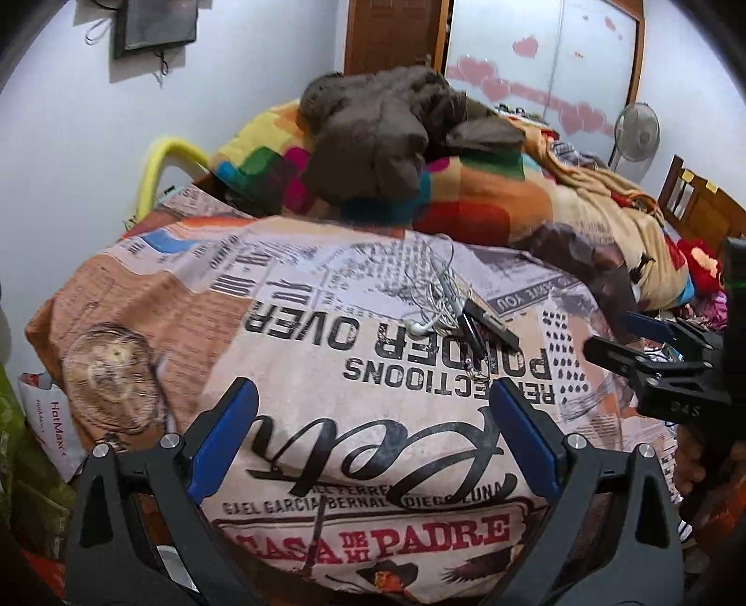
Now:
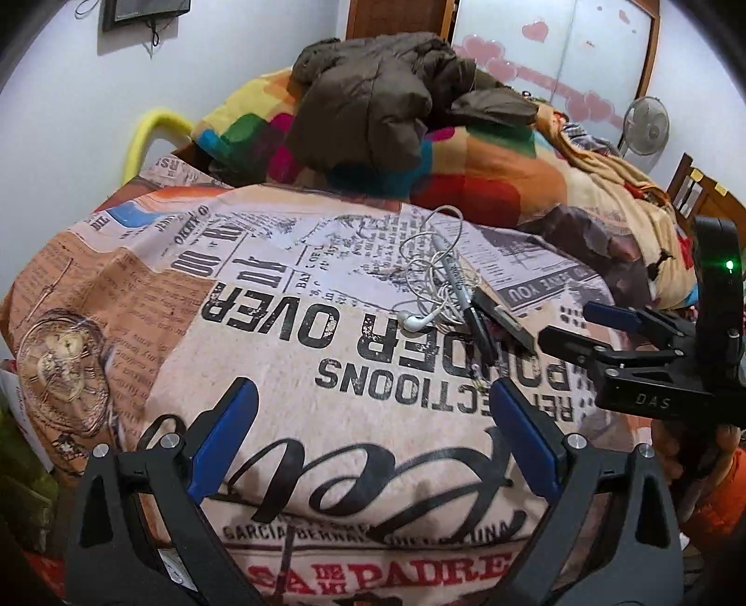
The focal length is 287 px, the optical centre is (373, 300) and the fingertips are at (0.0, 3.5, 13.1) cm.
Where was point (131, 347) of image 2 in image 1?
[181, 355]
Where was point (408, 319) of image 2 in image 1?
[414, 326]
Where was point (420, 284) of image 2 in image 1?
[422, 298]
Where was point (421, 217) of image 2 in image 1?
[422, 243]
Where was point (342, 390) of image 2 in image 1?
[364, 380]
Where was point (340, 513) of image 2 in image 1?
[365, 476]
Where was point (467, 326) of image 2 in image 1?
[461, 330]
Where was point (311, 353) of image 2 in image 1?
[339, 354]
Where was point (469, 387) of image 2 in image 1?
[463, 376]
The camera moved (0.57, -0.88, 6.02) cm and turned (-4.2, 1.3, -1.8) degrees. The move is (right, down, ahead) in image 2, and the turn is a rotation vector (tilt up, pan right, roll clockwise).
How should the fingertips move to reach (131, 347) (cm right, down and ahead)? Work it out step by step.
Same point in image 1: (181, 355)
Lens distortion: too large to triangulate
Estimated depth ≈ 17.6 cm
Right of the camera ≈ -20.6 cm
Down from the camera ≈ 4.0 cm
Offset = (right, down, depth) - fingertips = (-20.6, 4.0, 17.6) - (0.0, 3.5, 13.1) = (-20.6, 0.5, 4.5) cm
Would closing now pinch that exact spot? no
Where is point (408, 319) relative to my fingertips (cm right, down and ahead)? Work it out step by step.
Same point in image 1: (414, 326)
Lens distortion: small
Corrected for the turn = (414, 326) rotated by (4.2, -1.3, 1.8) degrees = (407, 306)
Shift in y = 306 - 319 = -13 px
Pixels from centre = 306 - 300 = 6 px
Depth = (focal length · move down - pixels from centre · move ahead) / shift = (287 · (-0.88) - 6 · 6.02) / (-13) = (-252.56 - 36.12) / (-13) = -288.68 / (-13) = 22.2 cm
Right of the camera = (x - centre x) · depth / focal length = (408 - 373) · 22.2 / 287 = 2.7 cm
Down from the camera = (y - centre y) · depth / focal length = (319 - 300) · 22.2 / 287 = 1.5 cm
Offset = (right, down, depth) - fingertips = (2.7, 1.5, 22.2) - (0.0, 3.5, 13.1) = (2.7, -2.0, 9.1) cm
Would closing now pinch that exact spot? no
